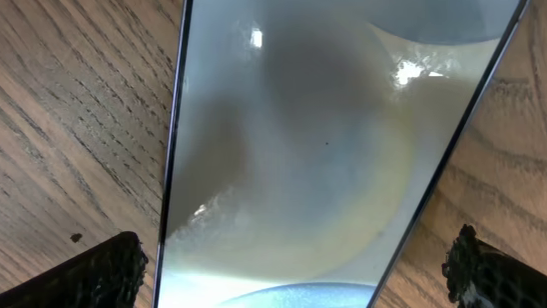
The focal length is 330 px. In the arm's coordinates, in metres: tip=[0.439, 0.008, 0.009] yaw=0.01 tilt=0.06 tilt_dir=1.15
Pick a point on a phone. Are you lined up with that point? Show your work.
Phone: at (341, 47)
Where the gripper would land: (297, 236)
Gap right in the image ≈ 0.011 m
Gap up in the image ≈ 0.058 m
Image right, in the arm's axes = (cos(yaw), sin(yaw)) = (cos(0.01), sin(0.01)) = (1.000, 0.010)
Image up, in the arm's axes = (-sin(yaw), cos(yaw)) = (-0.010, 1.000)
Move = gap right × image right + gap up × image up = 0.011 × (1.000, 0.010) + 0.058 × (-0.010, 1.000) = (0.010, 0.058) m
Target = tip + move = (0.439, 0.008) + (0.010, 0.058) = (0.449, 0.066) m
Distance to move = √(0.010² + 0.058²) = 0.059 m
Lined up (within 0.02 m)? 0.059 ≥ 0.02, so no
